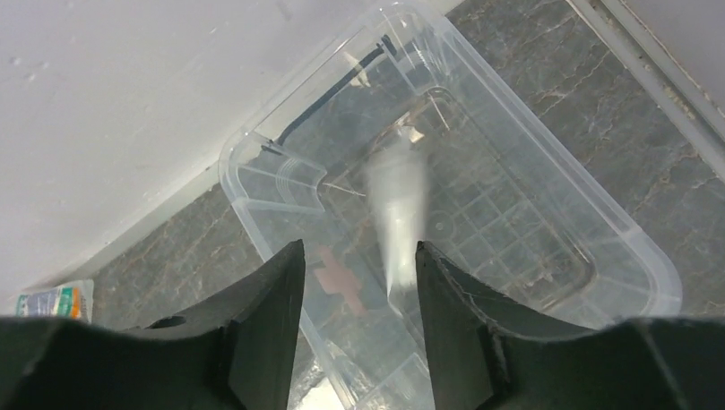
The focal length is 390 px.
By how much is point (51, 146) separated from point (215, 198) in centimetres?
14.2

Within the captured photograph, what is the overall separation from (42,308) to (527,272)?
1.750ft

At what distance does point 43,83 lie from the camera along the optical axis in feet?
0.842

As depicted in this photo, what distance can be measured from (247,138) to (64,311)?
375 millimetres

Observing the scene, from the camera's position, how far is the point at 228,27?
28.5cm

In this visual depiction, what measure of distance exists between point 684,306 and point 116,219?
20.82 inches

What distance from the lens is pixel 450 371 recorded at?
90 mm

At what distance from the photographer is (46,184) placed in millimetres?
340

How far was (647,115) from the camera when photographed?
0.887ft

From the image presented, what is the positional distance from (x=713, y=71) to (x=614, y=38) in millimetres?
67

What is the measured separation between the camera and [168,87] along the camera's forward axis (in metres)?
0.308

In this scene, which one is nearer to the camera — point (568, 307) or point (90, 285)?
point (568, 307)

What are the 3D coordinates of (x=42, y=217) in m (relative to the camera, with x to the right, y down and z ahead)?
(-0.315, 0.013, 0.379)

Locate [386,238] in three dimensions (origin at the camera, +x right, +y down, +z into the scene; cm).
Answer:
(2.1, 2.9, 33.0)

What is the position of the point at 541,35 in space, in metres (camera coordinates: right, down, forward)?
(0.141, -0.134, 0.303)

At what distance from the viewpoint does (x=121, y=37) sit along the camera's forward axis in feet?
0.828

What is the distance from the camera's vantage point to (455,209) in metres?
0.311

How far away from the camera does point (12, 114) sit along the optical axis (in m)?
0.266

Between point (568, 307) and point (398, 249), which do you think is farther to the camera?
point (398, 249)

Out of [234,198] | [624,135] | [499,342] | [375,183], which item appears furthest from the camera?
[375,183]

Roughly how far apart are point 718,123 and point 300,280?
29.7cm

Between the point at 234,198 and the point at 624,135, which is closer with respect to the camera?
the point at 234,198

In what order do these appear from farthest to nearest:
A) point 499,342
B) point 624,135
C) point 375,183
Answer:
point 375,183 → point 624,135 → point 499,342
